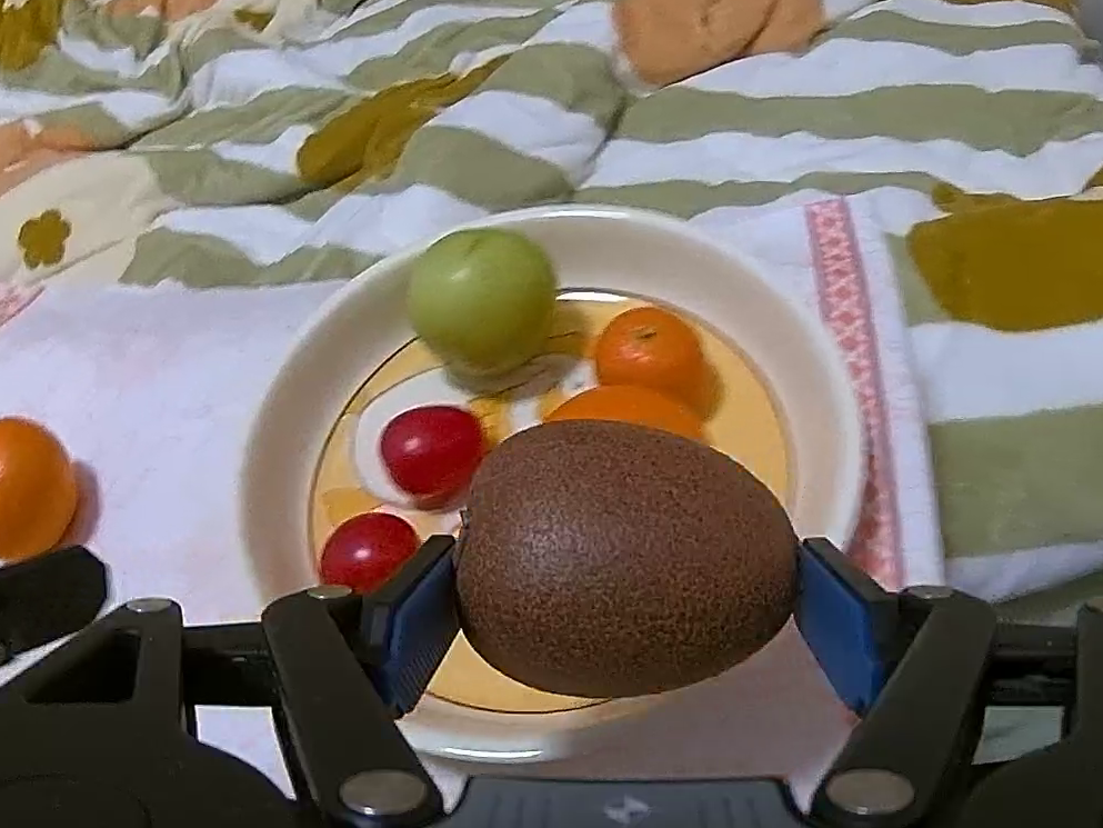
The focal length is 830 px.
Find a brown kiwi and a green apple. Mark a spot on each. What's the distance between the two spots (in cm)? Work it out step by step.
Brown kiwi: at (621, 557), depth ≈ 11.8 cm
Green apple: at (479, 286), depth ≈ 27.0 cm
Difference across the image ≈ 7.0 cm
Depth difference = 27.0 - 11.8 = 15.2 cm
Total distance = sqrt(difference across the image^2 + depth difference^2) = sqrt(7.0^2 + 15.2^2) = 16.7 cm
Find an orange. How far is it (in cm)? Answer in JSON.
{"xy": [16, 497], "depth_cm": 24.9}
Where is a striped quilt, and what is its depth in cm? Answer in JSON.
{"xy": [288, 110], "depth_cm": 77.1}
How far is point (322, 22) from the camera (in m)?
0.939
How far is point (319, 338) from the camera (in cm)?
28.8
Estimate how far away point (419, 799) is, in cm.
5.7
